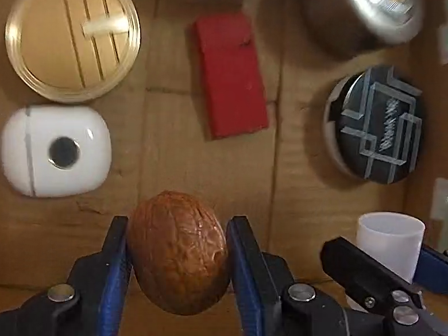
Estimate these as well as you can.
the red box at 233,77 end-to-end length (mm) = 69
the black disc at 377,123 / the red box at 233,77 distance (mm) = 91
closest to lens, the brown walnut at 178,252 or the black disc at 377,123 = brown walnut
